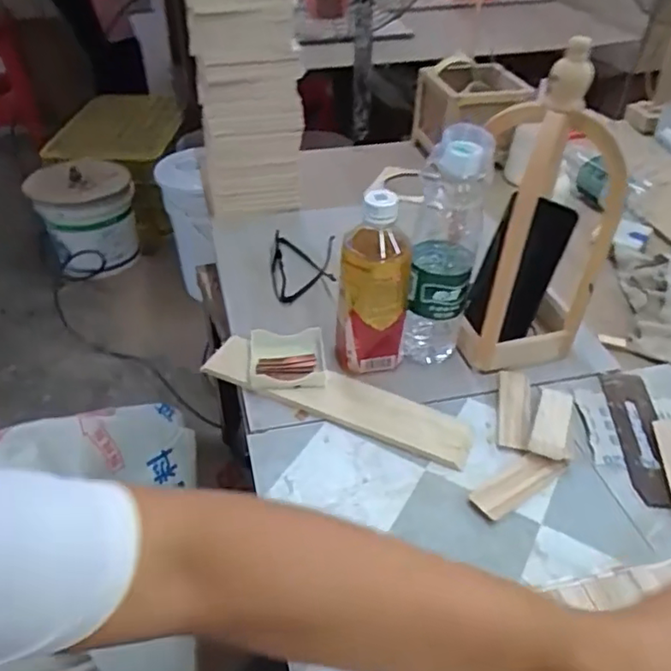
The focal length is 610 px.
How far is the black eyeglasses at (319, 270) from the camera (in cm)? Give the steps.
Edges: (278, 230), (278, 301)
True span: about 9.0 cm
Span in the image = 301 - 230 = 71 px
Distance = focal length * true span / span in the image = 610 * 9.0 / 71 = 77.3 cm
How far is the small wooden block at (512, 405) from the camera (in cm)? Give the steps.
Edges: (515, 371), (513, 449)
True span: about 7.6 cm
Span in the image = sqrt((515 - 513)^2 + (449 - 371)^2) = 78 px
Distance = focal length * true span / span in the image = 610 * 7.6 / 78 = 59.4 cm
